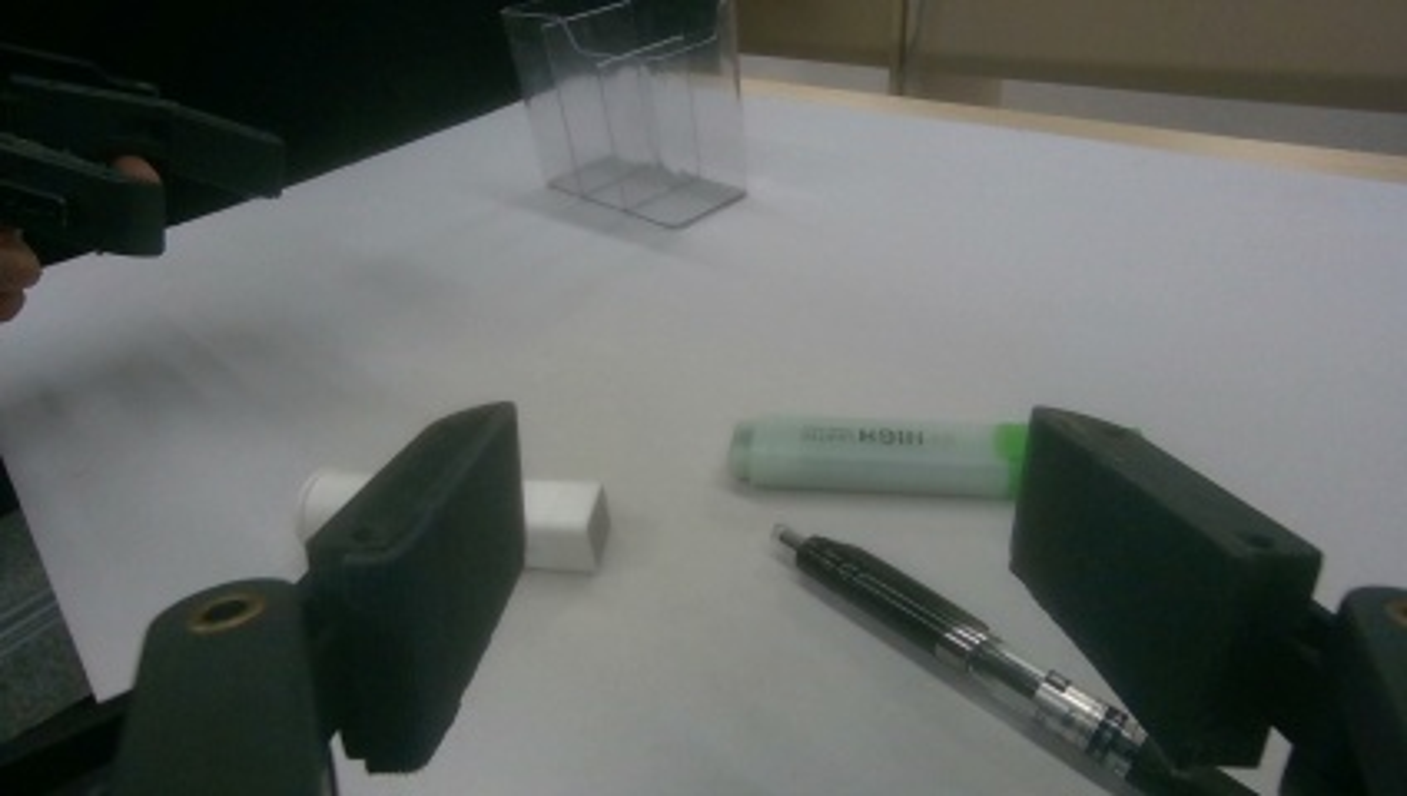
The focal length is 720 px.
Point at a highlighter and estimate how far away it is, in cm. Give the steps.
Pixel: (841, 456)
Opposite edges: (876, 489), (879, 419)
Size in the image = √((879 − 876)² + (489 − 419)²) = 70 px
True size ≈ 2.2 cm
Depth = focal length × true size / size in the image = 720 × 2.2 / 70 = 22.6 cm
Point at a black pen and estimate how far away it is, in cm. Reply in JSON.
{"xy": [1086, 721], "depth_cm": 15.2}
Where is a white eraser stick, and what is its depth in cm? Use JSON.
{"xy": [565, 505], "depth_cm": 20.4}
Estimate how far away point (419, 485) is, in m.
0.075
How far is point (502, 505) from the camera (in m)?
0.089
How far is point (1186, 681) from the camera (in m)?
0.070
